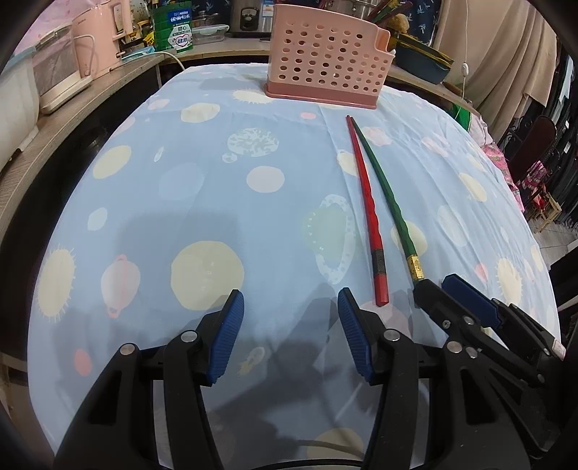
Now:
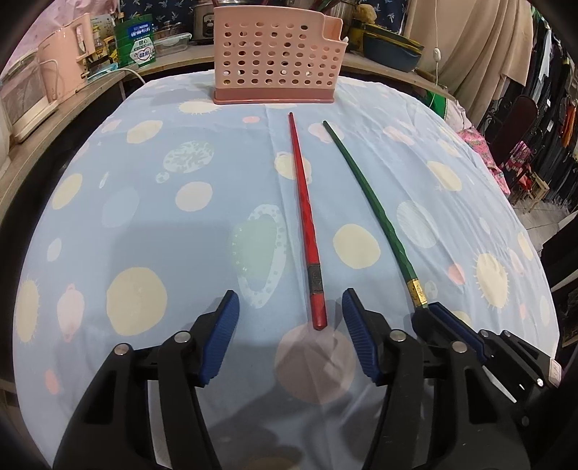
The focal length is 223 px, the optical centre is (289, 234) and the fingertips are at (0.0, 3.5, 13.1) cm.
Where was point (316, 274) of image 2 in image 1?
[380, 258]
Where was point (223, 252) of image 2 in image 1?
[299, 232]
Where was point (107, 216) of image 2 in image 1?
[166, 189]
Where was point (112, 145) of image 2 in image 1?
[163, 122]
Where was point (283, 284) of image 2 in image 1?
[354, 265]
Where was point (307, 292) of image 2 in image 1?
[372, 273]
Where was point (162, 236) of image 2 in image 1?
[235, 213]
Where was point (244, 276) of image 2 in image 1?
[321, 255]
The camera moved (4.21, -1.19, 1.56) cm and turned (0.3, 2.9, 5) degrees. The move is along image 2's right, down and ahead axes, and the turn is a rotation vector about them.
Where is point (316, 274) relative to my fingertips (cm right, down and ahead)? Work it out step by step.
Same point in image 1: (380, 258)
Lens distortion: too large to triangulate
Depth ≈ 13.5 cm
Right of the camera = (x - centre x) × depth / focal length = (316 - 289) × 13.5 / 223 = 1.6 cm
Down from the camera = (y - centre y) × depth / focal length = (274 - 234) × 13.5 / 223 = 2.4 cm
From the fingertips = (right, down, depth) - fingertips = (1.6, 2.4, 13.5) - (0.0, 3.5, 13.1) = (1.6, -1.1, 0.4) cm
If I closed now, would that point be between the fingertips? maybe
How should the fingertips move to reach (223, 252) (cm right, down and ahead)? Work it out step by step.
Same point in image 1: (299, 232)
Lens distortion: small
With the camera's turn undone = (299, 232) rotated by (-0.3, -2.9, -5) degrees = (288, 233)
Shift in x = 288 - 223 = 65 px
Pixels from centre = 288 - 289 = -1 px
Depth = (focal length × move right - pixels from centre × move ahead) / shift = (223 × 4.21 - (-1) × 1.56) / 65 = (938.83 - (-1.56)) / 65 = 940.39 / 65 = 14.5 cm
Right of the camera ≈ -4.5 cm
Down from the camera ≈ 1.2 cm
From the fingertips = (right, down, depth) - fingertips = (-4.5, 1.2, 14.5) - (0.0, 3.5, 13.1) = (-4.5, -2.3, 1.4) cm
If I closed now, would that point be between the fingertips? no
